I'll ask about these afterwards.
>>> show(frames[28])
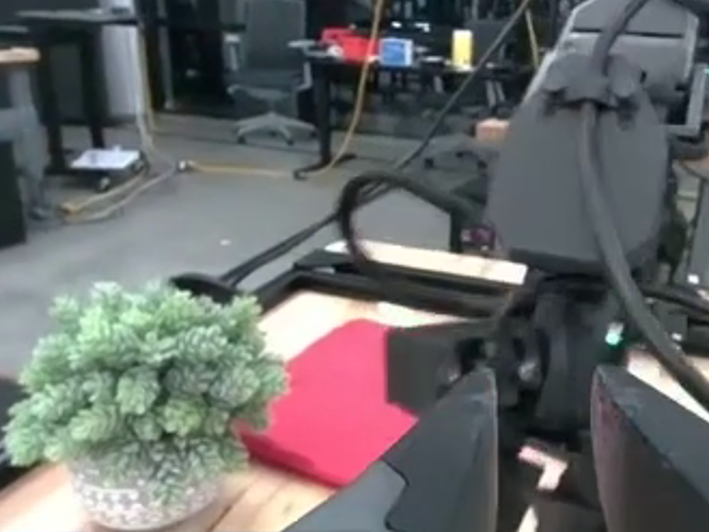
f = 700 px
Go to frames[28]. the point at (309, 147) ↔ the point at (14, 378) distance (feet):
10.6
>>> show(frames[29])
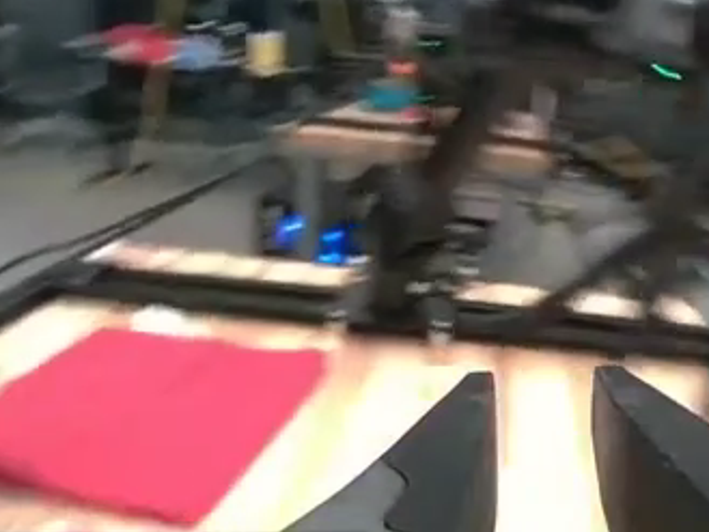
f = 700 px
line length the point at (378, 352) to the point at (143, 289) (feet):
0.9
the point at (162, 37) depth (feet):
15.4
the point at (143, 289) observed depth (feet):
2.7
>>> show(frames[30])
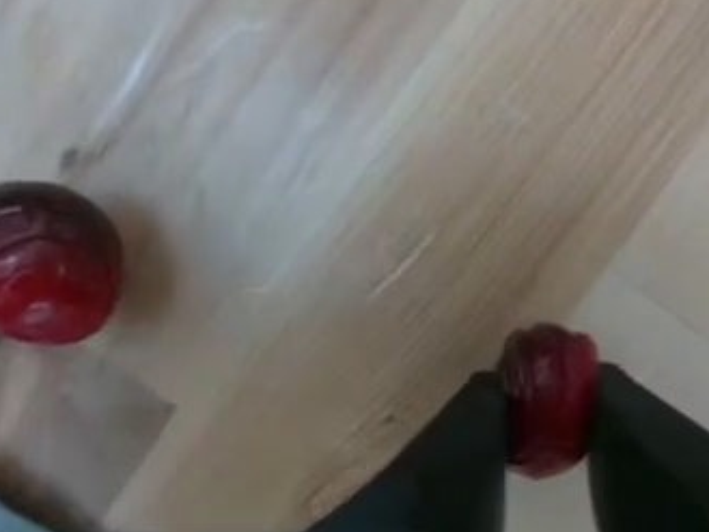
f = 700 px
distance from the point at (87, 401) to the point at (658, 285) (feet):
0.3
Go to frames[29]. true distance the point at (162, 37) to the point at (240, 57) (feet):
1.7
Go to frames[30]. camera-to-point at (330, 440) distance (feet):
0.4
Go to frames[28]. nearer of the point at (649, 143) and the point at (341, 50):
point at (649, 143)
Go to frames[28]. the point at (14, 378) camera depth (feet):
7.9
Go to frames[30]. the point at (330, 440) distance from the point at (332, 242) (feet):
0.1
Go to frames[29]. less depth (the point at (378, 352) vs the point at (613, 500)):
point at (613, 500)
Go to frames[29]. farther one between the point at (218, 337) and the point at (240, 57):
point at (240, 57)
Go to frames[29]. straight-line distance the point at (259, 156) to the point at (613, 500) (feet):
15.6
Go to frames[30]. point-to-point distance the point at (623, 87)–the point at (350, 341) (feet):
0.2
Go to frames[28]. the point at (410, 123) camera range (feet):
15.7
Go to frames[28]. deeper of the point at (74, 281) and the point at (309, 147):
point at (309, 147)
